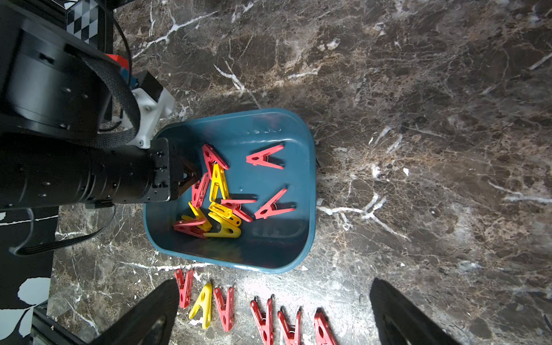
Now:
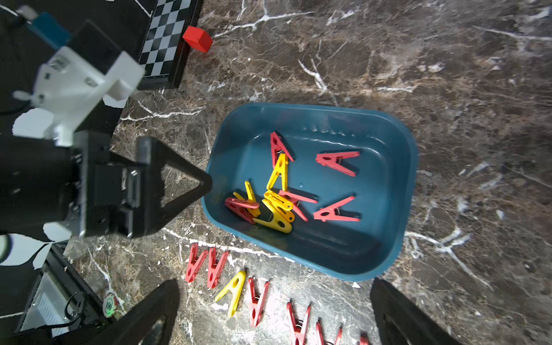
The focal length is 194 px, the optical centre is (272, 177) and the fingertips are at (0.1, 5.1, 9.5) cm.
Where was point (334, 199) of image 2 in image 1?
[270, 194]
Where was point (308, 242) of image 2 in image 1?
[256, 241]
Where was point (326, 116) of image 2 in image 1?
[243, 120]
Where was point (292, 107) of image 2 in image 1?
[213, 119]
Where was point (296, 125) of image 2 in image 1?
[220, 133]
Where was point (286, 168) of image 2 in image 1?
[223, 176]
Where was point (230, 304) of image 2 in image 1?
[203, 317]
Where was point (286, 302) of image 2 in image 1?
[251, 300]
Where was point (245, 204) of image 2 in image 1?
[193, 222]
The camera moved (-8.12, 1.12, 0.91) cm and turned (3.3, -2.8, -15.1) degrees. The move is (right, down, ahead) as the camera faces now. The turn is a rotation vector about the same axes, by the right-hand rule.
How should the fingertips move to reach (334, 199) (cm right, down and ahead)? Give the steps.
In image 1: (270, 194)
Lens distortion: small
Corrected for the turn = (270, 194) rotated by (-3.3, 2.8, 15.1) degrees = (274, 205)
Disparity in x = 274 − 334 = -60 px
Pixels from centre = 274 − 272 = 2 px
Depth = (focal length × move right − pixels from centre × move ahead) ÷ disparity = (194 × (-8.12) − 2 × 0.91) ÷ (-60) = (-1575.28 − 1.82) ÷ (-60) = -1577.1 ÷ (-60) = 26.3 cm
Right of the camera ≈ 8.3 cm
Down from the camera ≈ 2.8 cm
Offset = (right, down, depth) − fingertips = (8.3, 2.8, 26.3) − (0.1, 5.1, 9.5) = (8.2, -2.3, 16.8) cm
Is that point where the fingertips would close? no
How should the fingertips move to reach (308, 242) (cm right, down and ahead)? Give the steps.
In image 1: (256, 241)
Lens distortion: small
Corrected for the turn = (256, 241) rotated by (-3.3, 2.8, 15.1) degrees = (247, 248)
Disparity in x = 247 − 308 = -61 px
Pixels from centre = 247 − 272 = -25 px
Depth = (focal length × move right − pixels from centre × move ahead) ÷ disparity = (194 × (-8.12) − (-25) × 0.91) ÷ (-61) = (-1575.28 − (-22.75)) ÷ (-61) = -1552.53 ÷ (-61) = 25.5 cm
Right of the camera ≈ 4.7 cm
Down from the camera ≈ 8.0 cm
Offset = (right, down, depth) − fingertips = (4.7, 8.0, 25.5) − (0.1, 5.1, 9.5) = (4.6, 2.9, 16.0) cm
Is that point where the fingertips would close? no
